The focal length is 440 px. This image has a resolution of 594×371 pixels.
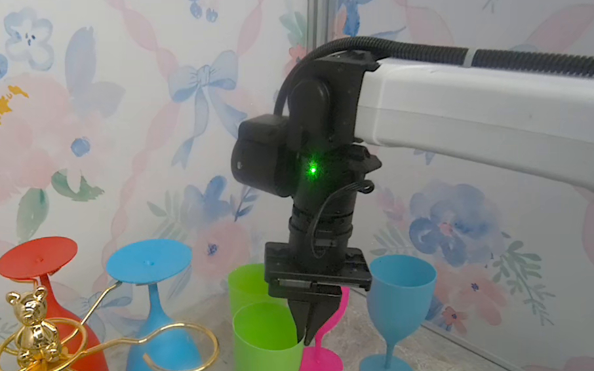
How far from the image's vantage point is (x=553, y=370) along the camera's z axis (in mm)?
760

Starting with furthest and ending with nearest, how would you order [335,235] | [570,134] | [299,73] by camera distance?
[335,235] → [299,73] → [570,134]

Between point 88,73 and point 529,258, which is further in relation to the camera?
point 529,258

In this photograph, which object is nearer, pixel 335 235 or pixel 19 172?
pixel 335 235

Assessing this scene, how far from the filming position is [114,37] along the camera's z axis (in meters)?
0.650

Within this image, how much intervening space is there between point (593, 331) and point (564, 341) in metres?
0.040

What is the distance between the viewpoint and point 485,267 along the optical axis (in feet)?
2.628

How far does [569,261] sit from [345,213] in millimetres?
427

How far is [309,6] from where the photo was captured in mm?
898

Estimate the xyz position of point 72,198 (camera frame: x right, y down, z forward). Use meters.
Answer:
(-0.352, 0.015, 0.638)

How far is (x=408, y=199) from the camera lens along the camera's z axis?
0.874 meters

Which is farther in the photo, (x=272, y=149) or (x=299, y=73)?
(x=272, y=149)

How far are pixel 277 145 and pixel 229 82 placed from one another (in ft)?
1.332

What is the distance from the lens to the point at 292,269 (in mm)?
452

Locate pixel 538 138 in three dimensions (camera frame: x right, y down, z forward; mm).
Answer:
(142, -23, 335)

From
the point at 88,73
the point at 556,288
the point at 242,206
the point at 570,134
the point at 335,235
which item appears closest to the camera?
the point at 570,134

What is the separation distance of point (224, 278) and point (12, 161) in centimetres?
47.3

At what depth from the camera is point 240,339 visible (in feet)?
1.575

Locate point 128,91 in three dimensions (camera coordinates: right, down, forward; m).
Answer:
(-0.266, -0.140, 0.679)

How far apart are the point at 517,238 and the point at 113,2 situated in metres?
0.675

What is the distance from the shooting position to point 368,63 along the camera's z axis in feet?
1.254

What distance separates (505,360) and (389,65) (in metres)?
0.615

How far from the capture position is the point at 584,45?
665 mm
